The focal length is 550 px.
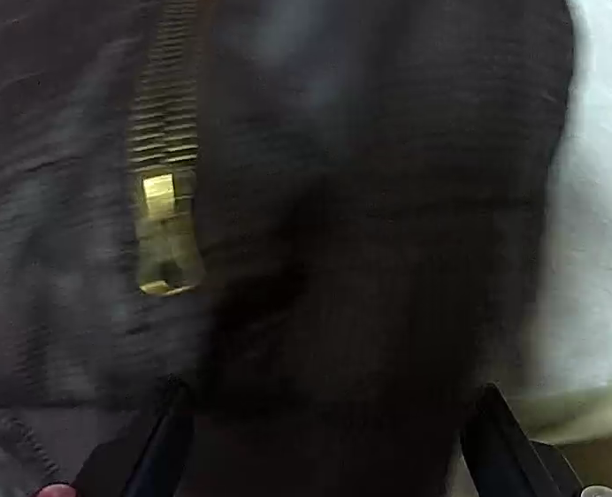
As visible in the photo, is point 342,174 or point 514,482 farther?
point 342,174

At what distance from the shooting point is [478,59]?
0.105 meters

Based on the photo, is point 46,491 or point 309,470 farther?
point 309,470

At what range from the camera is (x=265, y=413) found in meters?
0.119

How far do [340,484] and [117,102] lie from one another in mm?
114

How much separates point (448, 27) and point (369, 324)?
65 millimetres

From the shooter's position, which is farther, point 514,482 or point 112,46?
point 112,46

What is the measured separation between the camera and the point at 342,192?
4.48 inches

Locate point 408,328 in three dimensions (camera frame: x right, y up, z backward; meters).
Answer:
(0.020, -0.016, -0.107)

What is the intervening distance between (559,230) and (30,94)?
17.1cm

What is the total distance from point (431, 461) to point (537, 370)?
35 millimetres

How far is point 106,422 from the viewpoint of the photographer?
15.5cm

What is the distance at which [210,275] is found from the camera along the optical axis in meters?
0.126

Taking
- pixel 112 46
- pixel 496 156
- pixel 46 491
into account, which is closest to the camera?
pixel 46 491

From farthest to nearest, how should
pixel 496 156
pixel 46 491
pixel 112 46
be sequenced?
pixel 112 46 > pixel 496 156 > pixel 46 491

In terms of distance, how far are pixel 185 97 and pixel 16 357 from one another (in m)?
0.107

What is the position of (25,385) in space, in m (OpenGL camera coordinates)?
(-0.097, -0.047, -0.166)

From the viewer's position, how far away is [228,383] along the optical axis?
0.409 feet

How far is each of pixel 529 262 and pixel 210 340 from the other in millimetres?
76

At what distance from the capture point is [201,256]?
12.6 cm

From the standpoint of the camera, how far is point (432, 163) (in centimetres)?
10.6

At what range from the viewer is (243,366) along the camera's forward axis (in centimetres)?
12.3

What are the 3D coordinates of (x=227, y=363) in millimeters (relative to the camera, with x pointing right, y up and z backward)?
(-18, -27, -125)
